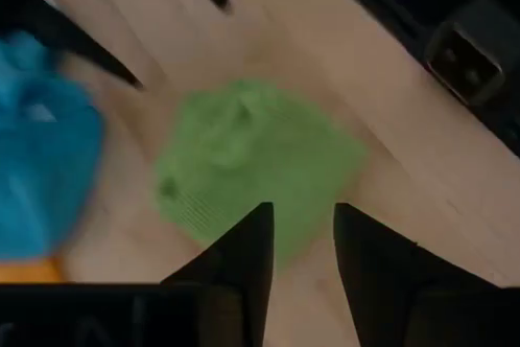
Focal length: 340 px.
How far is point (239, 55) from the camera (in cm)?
25.7
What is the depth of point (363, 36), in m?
0.243
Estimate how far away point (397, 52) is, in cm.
23.6
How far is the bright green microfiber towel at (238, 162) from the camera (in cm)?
25.1
